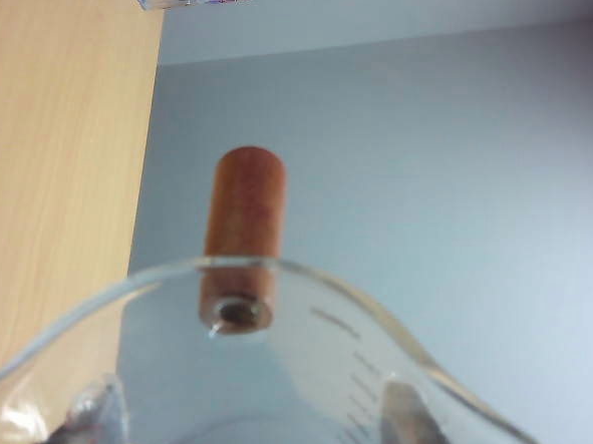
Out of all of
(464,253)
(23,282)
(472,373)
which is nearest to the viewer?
(23,282)

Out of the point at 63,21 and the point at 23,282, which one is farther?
the point at 63,21

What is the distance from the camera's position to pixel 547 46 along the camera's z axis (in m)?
2.17

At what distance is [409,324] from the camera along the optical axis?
62.74 inches

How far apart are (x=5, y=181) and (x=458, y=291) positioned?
1501mm

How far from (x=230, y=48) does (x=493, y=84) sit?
1.30 m

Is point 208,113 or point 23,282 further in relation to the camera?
point 208,113

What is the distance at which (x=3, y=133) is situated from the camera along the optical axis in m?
0.43

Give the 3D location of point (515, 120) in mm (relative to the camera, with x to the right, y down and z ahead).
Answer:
(951, -441, 1985)

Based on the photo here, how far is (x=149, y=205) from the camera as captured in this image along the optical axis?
77.69 inches

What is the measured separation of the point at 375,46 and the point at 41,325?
7.264ft

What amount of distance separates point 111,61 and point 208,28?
5.742ft

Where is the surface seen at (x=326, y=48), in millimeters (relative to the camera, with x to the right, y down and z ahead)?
(157, -906, 2367)

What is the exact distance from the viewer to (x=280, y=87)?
2262mm

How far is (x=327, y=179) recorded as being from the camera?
76.38 inches

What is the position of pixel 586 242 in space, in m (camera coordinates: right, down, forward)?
(1.059, 0.073, 1.676)

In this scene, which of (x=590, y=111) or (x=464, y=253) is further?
(x=590, y=111)

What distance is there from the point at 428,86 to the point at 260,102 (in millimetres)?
807

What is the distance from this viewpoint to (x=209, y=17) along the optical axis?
7.216ft

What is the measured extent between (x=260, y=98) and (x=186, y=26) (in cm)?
50.9

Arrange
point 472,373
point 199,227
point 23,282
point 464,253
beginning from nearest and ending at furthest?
point 23,282
point 472,373
point 464,253
point 199,227

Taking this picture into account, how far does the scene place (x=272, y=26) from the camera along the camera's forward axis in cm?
225.5

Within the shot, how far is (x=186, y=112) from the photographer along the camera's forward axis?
2.24m
